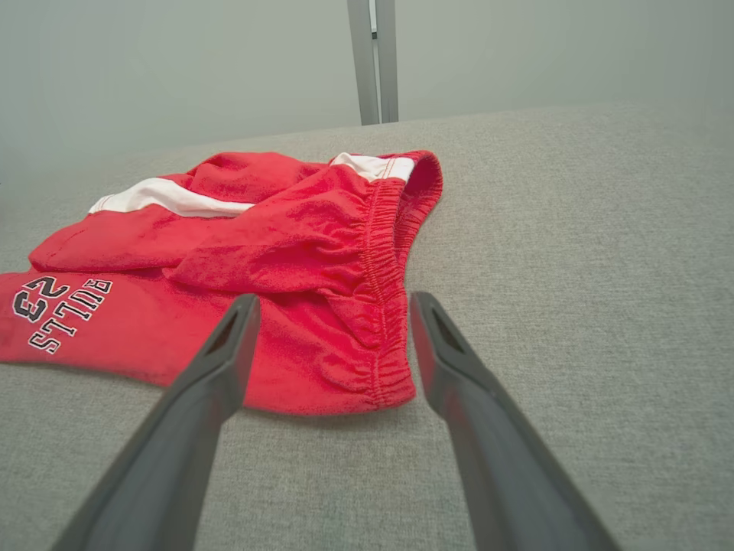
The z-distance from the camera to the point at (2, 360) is 22.2 centimetres.
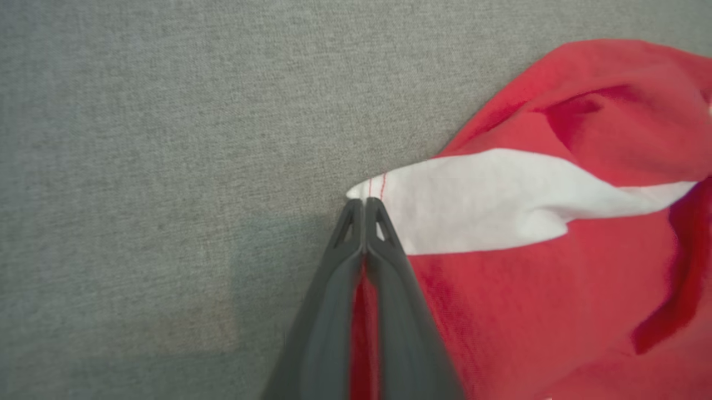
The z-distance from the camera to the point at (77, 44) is 10.5 centimetres.
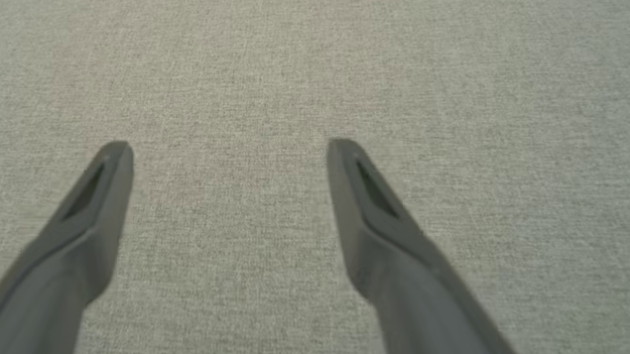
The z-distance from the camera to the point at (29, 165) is 22.6 centimetres.
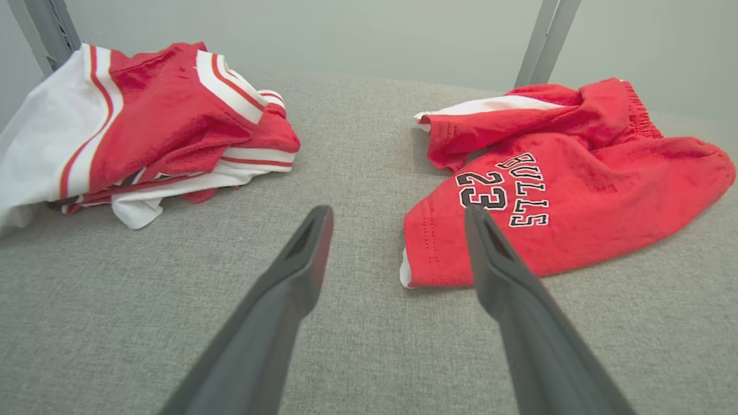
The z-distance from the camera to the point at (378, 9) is 64.0 centimetres.
